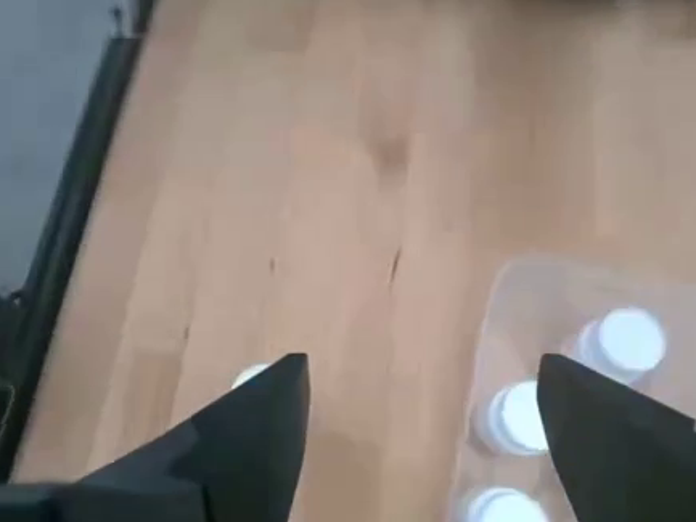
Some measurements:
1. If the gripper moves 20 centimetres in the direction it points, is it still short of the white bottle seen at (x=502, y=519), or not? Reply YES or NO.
NO.
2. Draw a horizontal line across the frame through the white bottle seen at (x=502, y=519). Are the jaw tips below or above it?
In the frame, the jaw tips are above the white bottle seen at (x=502, y=519).
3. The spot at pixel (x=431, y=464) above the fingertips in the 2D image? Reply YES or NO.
NO.
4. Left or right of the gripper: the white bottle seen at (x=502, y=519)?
With the gripper as reference, the white bottle seen at (x=502, y=519) sits to the right.
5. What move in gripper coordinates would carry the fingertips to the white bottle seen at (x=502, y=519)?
In gripper coordinates, the offset from the fingertips to the white bottle seen at (x=502, y=519) is 5.4 centimetres to the right, 14.3 centimetres down and 10.5 centimetres forward.
